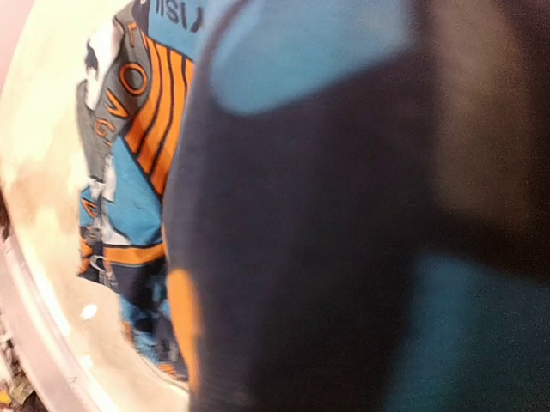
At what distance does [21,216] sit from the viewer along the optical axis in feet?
1.167

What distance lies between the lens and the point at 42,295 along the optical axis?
13.60 inches

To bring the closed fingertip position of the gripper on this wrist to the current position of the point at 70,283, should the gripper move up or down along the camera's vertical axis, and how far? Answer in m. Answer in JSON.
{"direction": "down", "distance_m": 0.044}

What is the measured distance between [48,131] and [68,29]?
13.5 cm

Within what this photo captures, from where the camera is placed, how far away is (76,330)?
0.301 m

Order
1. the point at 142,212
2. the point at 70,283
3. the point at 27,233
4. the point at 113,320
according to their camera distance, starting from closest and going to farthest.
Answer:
1. the point at 142,212
2. the point at 113,320
3. the point at 70,283
4. the point at 27,233

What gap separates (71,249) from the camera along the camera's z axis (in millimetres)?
276

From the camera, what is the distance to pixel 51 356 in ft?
1.241

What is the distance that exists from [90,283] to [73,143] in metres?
0.151

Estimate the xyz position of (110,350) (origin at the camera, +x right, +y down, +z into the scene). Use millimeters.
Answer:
(-189, 166, 269)

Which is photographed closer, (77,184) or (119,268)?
(119,268)

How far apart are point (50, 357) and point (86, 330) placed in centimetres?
24.6

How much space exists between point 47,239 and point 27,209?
0.092 m

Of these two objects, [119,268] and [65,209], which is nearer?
[119,268]

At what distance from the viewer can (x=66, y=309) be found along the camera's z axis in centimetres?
30.6

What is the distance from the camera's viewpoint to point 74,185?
0.260 meters

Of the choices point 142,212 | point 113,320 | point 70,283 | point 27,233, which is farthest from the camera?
point 27,233

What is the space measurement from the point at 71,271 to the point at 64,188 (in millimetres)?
99

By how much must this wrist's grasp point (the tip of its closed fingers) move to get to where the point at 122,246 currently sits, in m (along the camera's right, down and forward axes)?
(-0.093, -0.028, 0.064)

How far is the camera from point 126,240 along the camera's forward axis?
156 millimetres

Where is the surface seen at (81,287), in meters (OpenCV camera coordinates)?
(-0.224, 0.095, 0.277)

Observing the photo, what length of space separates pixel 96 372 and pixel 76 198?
0.775 ft

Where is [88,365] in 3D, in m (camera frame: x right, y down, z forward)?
(-0.261, 0.222, 0.306)

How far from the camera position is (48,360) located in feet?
1.289

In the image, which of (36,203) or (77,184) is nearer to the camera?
(77,184)

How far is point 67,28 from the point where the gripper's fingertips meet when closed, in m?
0.422
